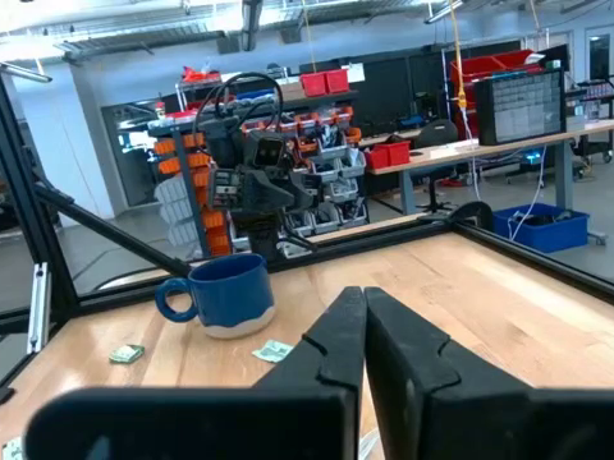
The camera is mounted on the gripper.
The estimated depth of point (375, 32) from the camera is 193.4 inches.
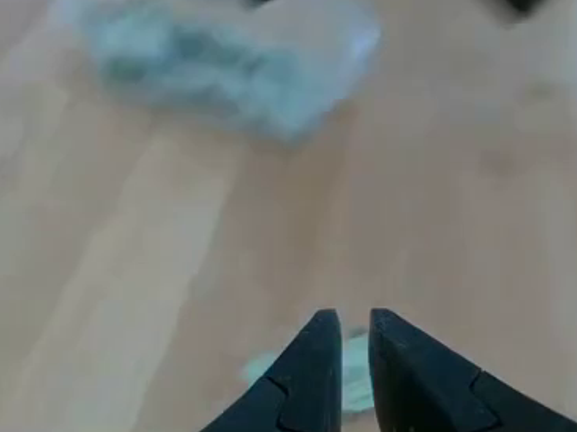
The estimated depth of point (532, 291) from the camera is 9.6 inches.
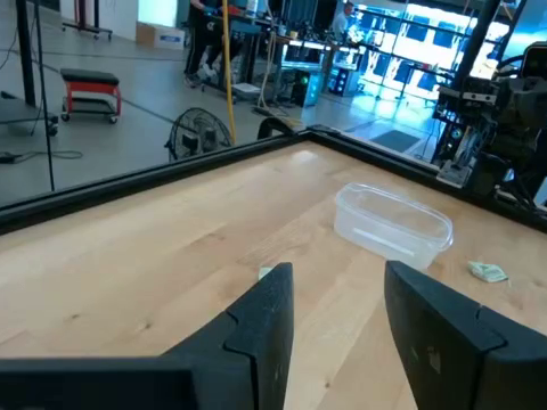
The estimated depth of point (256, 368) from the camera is 2.3 inches.
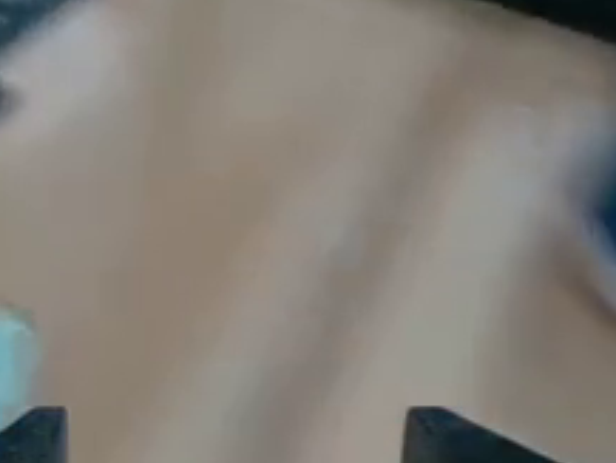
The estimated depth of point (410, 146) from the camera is 15.2 inches.
